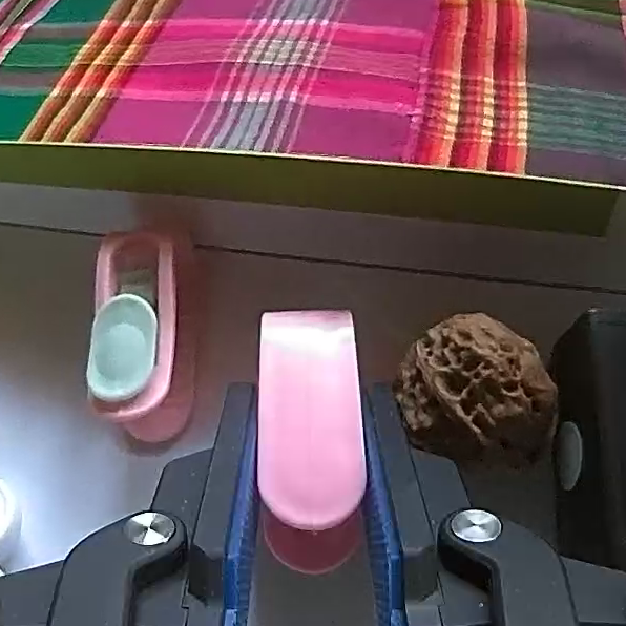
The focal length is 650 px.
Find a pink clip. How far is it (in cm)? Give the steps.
Pixel: (309, 454)
Edges: (257, 443), (364, 440)
Size in the image = sqrt((364 - 257)**2 + (443 - 440)**2) = 107 px
True size ~ 1.8 cm
Distance from the camera = focal length * true size / size in the image = 650 * 1.8 / 107 = 10.9 cm
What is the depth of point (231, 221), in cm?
14.8
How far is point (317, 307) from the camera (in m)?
0.15
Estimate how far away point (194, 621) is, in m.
0.07
